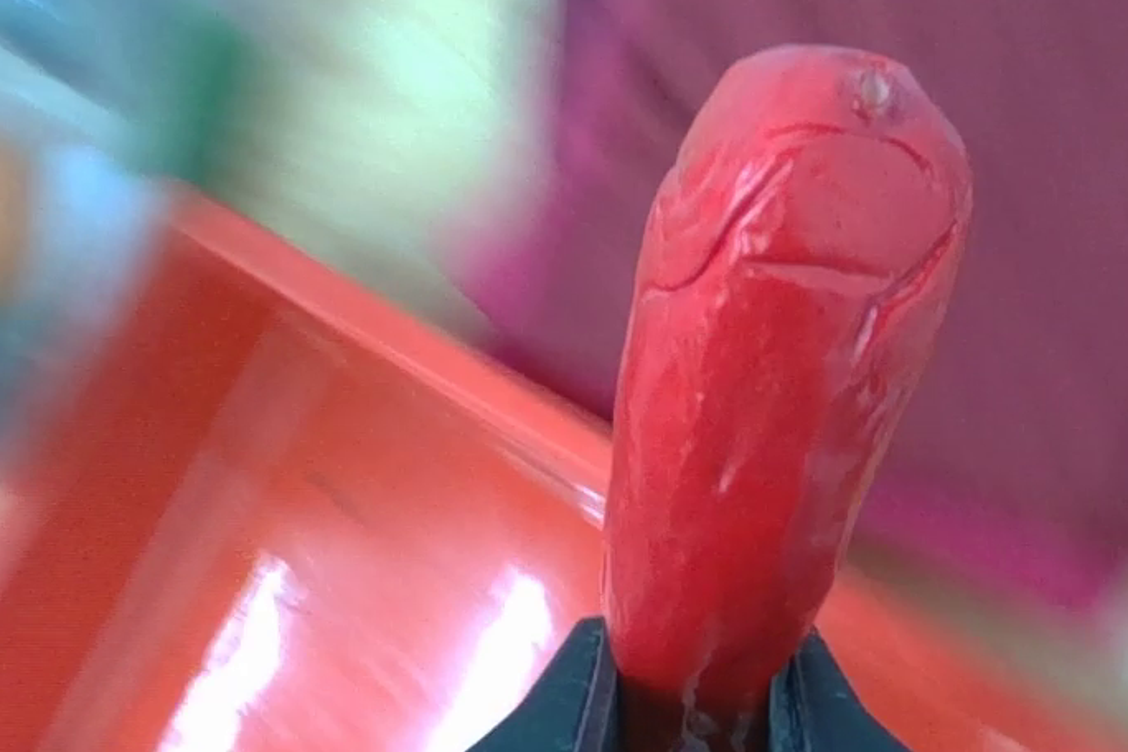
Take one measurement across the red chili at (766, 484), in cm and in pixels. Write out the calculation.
True size ≈ 2.5 cm
Opposite edges: (611, 438), (858, 511)
Apparent size = √((858 - 611)² + (511 - 438)²) = 258 px
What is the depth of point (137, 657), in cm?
38.6
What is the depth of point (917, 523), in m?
0.307
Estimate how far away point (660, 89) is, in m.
0.324
